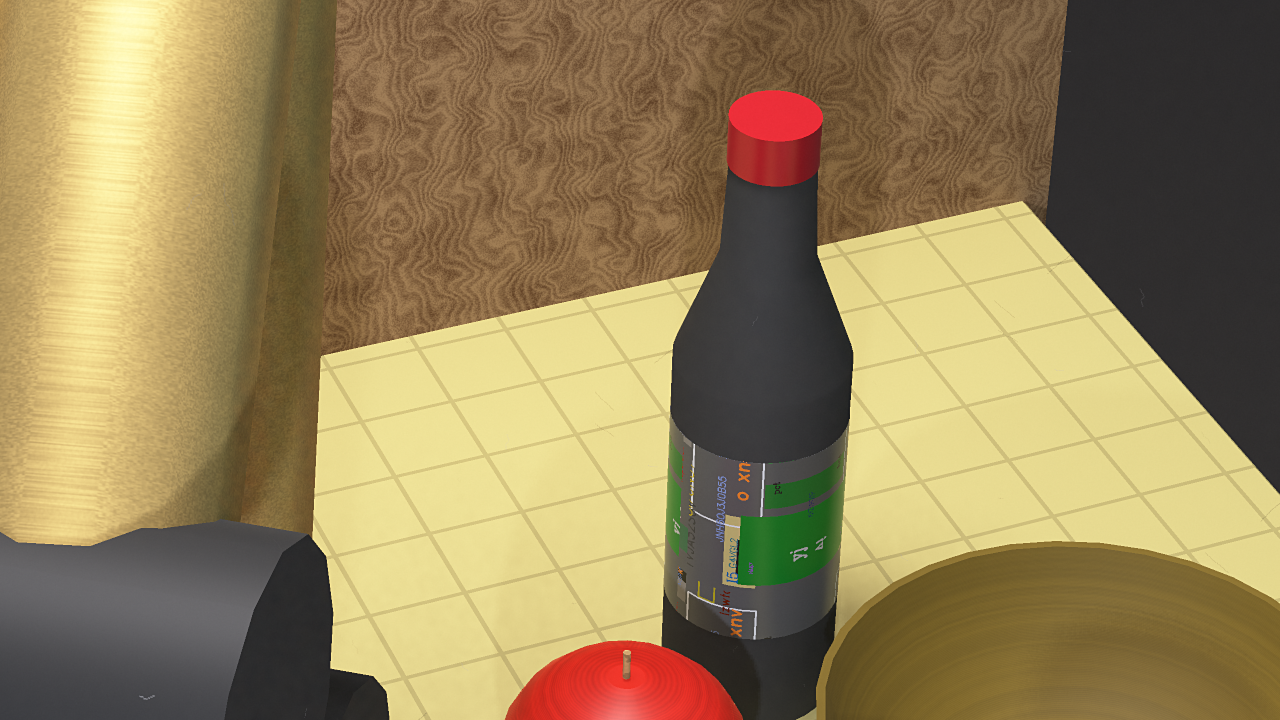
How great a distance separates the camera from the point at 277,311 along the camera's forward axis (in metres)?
1.10

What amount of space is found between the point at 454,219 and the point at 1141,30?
65.20 inches

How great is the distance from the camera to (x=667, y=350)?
5.285 ft

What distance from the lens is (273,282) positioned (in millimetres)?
1094

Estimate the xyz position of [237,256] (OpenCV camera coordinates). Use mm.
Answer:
(-93, -24, 961)

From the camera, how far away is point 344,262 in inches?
62.26

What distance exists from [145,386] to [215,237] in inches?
1.59

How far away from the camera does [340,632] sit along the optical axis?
1469 mm

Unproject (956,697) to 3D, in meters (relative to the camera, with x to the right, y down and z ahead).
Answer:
(0.108, 0.116, 1.425)

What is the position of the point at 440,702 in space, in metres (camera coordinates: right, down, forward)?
(-0.069, 0.118, 1.440)

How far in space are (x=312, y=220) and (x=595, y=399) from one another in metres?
0.49

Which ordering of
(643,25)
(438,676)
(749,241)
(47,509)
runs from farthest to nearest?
1. (643,25)
2. (438,676)
3. (749,241)
4. (47,509)

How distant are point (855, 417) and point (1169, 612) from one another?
0.617 feet

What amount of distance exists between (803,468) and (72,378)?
47.1cm

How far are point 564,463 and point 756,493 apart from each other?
191 mm

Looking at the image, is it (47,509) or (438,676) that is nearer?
(47,509)

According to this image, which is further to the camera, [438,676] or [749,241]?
[438,676]

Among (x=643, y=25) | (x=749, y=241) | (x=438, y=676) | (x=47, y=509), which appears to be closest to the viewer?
(x=47, y=509)

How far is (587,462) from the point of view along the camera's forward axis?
1.55 meters

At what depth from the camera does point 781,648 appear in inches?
55.66

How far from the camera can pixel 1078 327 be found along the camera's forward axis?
5.350 feet

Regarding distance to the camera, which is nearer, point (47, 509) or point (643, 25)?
point (47, 509)

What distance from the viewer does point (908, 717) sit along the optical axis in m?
1.41
